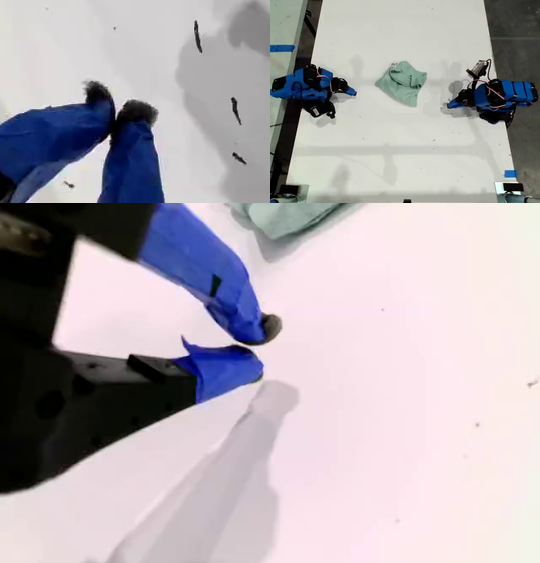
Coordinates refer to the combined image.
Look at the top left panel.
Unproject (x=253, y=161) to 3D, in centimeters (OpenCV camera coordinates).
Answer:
(3.3, 1.7, 13.9)

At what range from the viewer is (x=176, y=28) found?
15.1 centimetres

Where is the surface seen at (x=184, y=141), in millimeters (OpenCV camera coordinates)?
(16, 13, 157)

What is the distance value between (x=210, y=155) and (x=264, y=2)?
4.7 centimetres

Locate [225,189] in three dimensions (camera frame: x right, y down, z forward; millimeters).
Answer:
(27, 26, 148)

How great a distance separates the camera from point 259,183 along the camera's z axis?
0.138 meters

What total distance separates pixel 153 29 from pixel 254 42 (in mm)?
38

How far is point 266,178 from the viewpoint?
0.136m

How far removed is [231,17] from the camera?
13.6 cm

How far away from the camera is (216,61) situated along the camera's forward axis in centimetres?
14.2

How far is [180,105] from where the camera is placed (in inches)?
6.14

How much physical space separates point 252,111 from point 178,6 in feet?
0.125

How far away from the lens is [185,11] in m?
0.148

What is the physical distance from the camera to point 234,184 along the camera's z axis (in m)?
0.145

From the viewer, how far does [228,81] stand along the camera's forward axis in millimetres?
140
